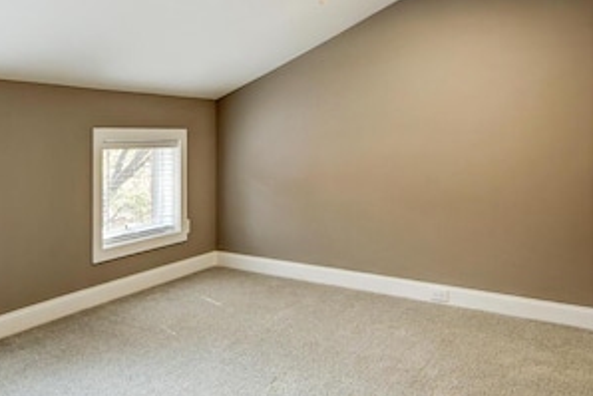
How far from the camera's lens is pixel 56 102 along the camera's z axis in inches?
147

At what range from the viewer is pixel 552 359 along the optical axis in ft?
11.9

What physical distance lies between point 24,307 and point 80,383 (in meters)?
0.97

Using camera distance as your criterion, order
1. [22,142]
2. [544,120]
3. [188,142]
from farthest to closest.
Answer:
[188,142], [544,120], [22,142]

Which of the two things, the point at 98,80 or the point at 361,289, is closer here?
the point at 98,80

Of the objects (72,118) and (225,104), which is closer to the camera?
(72,118)

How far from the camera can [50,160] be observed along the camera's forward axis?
3727 millimetres

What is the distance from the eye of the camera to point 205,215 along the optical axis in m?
5.36

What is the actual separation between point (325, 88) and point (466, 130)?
1.16 metres

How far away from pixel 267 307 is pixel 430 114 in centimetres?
187

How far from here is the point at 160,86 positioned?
14.7ft

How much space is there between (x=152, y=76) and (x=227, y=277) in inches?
75.1

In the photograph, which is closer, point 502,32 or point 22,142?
point 22,142

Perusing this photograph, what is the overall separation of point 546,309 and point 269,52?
2669 mm

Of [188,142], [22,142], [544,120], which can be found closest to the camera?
[22,142]

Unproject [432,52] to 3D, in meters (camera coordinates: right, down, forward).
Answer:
(0.99, -1.10, 4.40)

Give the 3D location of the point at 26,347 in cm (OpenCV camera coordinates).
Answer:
(-160, 88, 336)

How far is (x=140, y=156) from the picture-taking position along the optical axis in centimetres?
470

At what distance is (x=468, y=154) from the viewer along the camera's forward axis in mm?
4379

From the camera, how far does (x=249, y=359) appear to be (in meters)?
3.41

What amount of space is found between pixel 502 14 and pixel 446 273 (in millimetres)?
1898

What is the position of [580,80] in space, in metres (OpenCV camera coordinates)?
(1.82, -0.79, 4.02)

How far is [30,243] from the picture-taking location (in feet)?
11.9
